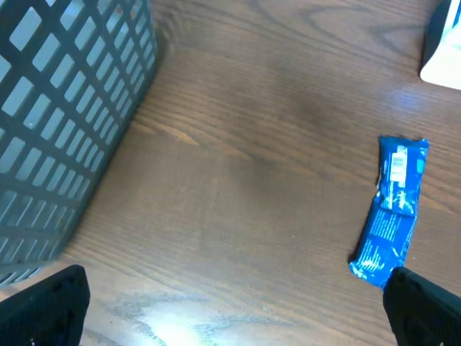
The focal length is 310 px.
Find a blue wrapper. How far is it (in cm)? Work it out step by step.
Pixel: (393, 214)
Edge pixels: (372, 284), (408, 139)
Apparent size = √((408 - 372)² + (284 - 139)²) = 149 px
Actual size ≈ 19.0 cm
Depth = focal length × actual size / apparent size = 310 × 19.0 / 149 = 39.5 cm
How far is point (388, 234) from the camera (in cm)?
36.7
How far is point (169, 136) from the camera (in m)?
0.425
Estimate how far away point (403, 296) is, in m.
0.086
